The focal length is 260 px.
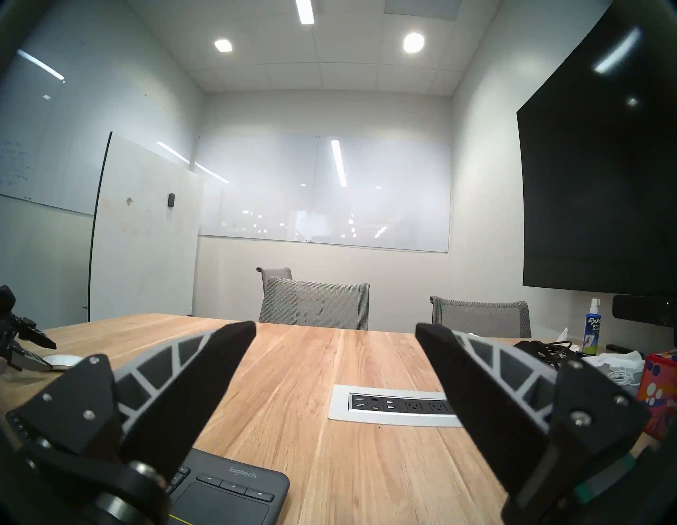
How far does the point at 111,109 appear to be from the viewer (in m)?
1.711

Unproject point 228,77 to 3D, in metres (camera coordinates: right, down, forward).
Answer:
(-1.233, -2.074, 2.726)

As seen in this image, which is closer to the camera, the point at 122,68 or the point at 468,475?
the point at 468,475

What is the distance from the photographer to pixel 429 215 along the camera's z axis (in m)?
2.709

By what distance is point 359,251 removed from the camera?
2753 millimetres

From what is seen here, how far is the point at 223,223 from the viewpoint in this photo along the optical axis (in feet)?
9.562

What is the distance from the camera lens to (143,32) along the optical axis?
5.823 ft

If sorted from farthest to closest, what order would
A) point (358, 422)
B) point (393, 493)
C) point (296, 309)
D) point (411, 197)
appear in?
1. point (411, 197)
2. point (296, 309)
3. point (358, 422)
4. point (393, 493)

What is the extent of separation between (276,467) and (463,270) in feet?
7.804

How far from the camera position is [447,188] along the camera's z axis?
2.708 metres

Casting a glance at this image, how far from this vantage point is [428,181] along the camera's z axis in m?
2.732

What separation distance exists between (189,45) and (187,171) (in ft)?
4.286

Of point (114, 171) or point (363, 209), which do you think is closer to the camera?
point (114, 171)

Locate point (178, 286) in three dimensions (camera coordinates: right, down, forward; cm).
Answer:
(-156.0, 30.7, 244.4)

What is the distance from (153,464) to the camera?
0.051m

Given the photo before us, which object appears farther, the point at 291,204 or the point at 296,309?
the point at 291,204

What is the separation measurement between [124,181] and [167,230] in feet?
2.039

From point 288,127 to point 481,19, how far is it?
86.22 inches

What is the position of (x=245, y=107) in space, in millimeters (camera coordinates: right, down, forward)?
(-1097, -1821, 2983)

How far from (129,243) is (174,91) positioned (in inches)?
70.32

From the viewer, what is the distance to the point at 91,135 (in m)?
1.576

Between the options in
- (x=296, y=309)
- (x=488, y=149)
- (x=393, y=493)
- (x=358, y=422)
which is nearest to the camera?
(x=393, y=493)

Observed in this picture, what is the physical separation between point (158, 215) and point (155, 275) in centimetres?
53.2
